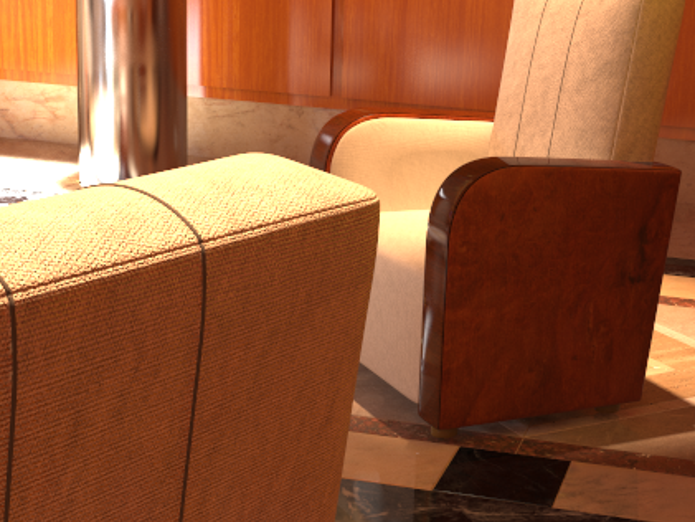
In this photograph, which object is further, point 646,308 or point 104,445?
point 646,308

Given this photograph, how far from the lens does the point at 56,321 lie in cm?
79

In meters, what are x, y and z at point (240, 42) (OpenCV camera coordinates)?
(-0.42, -0.86, 5.83)

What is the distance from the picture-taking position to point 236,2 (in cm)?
580

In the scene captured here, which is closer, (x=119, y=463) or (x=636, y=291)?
(x=119, y=463)

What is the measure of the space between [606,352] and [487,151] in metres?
0.69

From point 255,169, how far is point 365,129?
252 cm

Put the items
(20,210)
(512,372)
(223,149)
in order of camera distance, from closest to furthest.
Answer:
(20,210), (512,372), (223,149)

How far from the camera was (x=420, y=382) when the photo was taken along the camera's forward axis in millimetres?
3102

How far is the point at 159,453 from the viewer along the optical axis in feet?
2.93

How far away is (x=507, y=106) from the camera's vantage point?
3506 millimetres

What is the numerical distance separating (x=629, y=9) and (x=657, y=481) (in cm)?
101

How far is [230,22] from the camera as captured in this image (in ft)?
19.1

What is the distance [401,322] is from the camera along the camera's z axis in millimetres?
3149

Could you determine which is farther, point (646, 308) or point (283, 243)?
point (646, 308)

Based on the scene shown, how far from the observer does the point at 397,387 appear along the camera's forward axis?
3220mm

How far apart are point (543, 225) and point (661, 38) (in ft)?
1.63

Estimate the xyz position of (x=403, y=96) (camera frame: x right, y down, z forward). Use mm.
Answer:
(219, -635, 5683)

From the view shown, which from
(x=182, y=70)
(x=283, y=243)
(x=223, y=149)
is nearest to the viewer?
(x=283, y=243)

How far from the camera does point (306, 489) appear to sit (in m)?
1.05

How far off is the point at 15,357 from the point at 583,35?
262cm

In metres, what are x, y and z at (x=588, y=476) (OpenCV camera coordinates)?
(0.49, 0.44, 2.93)

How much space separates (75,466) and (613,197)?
7.75 ft
